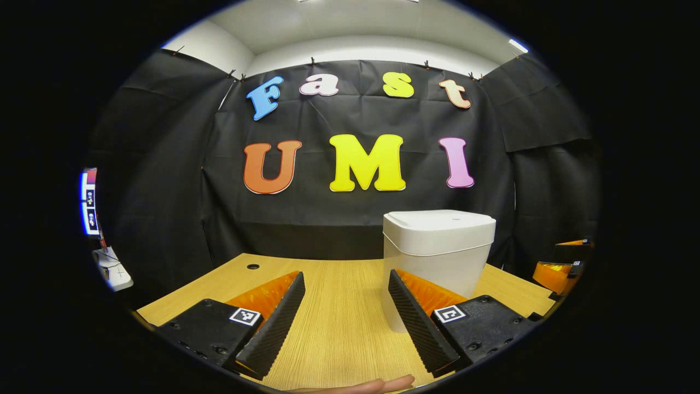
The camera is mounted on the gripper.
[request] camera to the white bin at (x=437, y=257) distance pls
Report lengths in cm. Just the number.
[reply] 21
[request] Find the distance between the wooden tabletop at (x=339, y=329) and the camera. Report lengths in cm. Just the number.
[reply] 28
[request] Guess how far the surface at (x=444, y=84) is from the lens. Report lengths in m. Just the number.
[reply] 0.72
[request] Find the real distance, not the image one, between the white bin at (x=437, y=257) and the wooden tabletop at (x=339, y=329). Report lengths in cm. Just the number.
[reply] 27
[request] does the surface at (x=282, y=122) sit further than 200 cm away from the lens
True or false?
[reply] False.
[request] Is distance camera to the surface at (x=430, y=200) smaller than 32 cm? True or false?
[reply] False.
